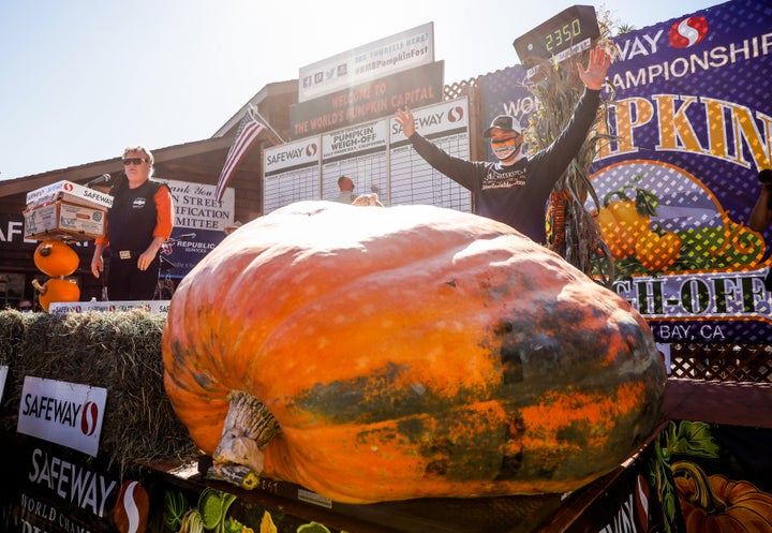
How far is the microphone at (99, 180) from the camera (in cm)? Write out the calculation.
Edges: (87, 186), (111, 175)
True size across the view ≈ 21.7 cm
Apparent size = √((111 - 87)² + (186 - 175)²) = 26 px
Focal length ≈ 480 px
Distance from the camera = focal length · true size / apparent size = 480 · 21.7 / 26 = 400.6 cm
